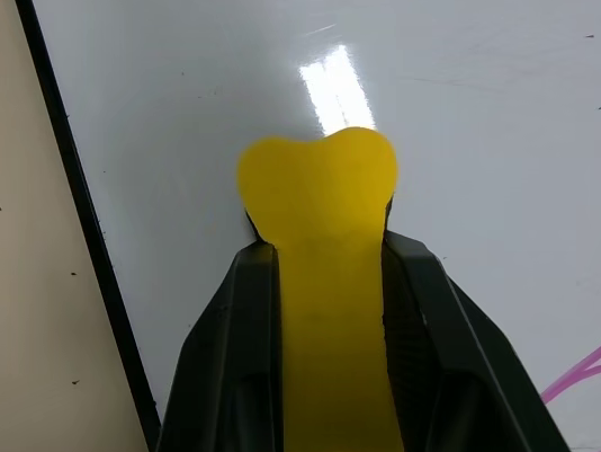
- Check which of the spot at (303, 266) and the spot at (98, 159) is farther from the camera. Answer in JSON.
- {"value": "spot at (98, 159)"}
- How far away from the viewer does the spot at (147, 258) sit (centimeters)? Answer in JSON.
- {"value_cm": 10.8}
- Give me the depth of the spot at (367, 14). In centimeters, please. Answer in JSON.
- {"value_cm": 11.8}
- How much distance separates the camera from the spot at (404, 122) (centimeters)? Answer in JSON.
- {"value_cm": 11.7}
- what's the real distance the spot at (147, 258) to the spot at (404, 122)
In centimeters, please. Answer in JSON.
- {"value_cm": 7.5}
